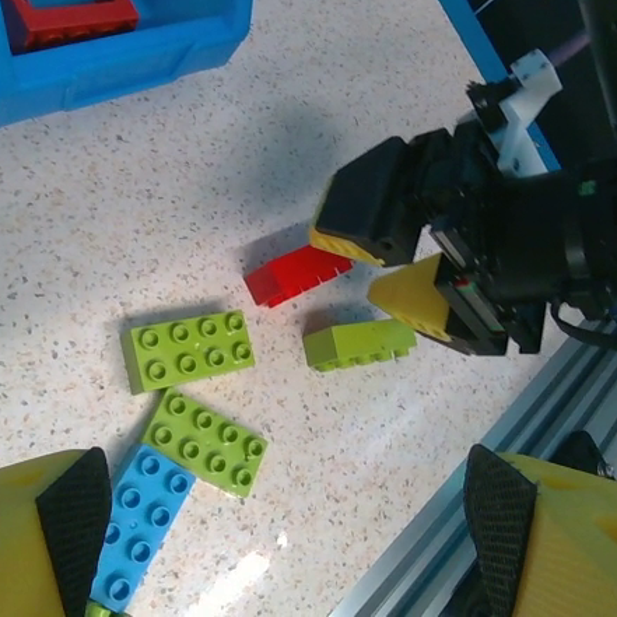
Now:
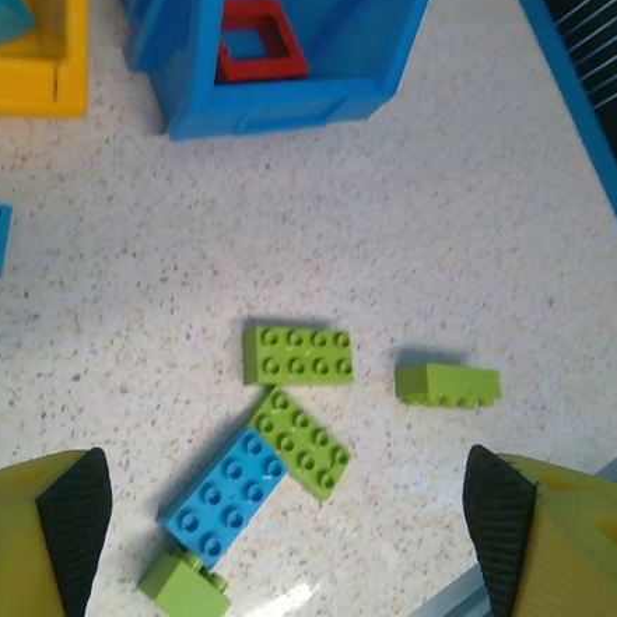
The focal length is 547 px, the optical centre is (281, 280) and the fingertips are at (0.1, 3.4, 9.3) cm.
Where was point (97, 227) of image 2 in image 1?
out of view
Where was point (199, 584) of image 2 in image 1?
out of view
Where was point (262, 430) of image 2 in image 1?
[158, 442]
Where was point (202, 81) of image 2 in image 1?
out of view
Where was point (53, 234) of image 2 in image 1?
out of view
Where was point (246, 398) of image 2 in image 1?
[138, 408]
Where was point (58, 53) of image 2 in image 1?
out of view
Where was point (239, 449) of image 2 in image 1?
[134, 473]
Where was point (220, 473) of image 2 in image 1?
[116, 504]
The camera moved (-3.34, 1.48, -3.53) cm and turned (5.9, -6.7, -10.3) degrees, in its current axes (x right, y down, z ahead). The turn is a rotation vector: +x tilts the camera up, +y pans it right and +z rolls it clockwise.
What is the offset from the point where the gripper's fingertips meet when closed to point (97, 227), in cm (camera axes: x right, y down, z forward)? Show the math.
Same point in image 1: out of view, so can't triangulate
Estimated depth ~ 29.7 cm
Right of the camera = (x - centre x) * depth / focal length = (97 - 281) * 29.7 / 547 = -10.0 cm
Down from the camera = (y - centre y) * depth / focal length = (227 - 280) * 29.7 / 547 = -2.9 cm
From the fingertips = (right, down, depth) - fingertips = (-10.0, -2.9, 29.7) - (0.1, 3.4, 9.3) = (-10.1, -6.3, 20.4) cm
Between the fingers? no
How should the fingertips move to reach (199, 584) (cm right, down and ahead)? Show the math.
Same point in image 1: out of view, so can't triangulate
Estimated depth ~ 23.9 cm
Right of the camera ~ -3.6 cm
Down from the camera ~ 13.5 cm
From the fingertips = (right, down, depth) - fingertips = (-3.6, 13.5, 23.9) - (0.1, 3.4, 9.3) = (-3.7, 10.1, 14.6) cm
Between the fingers? no
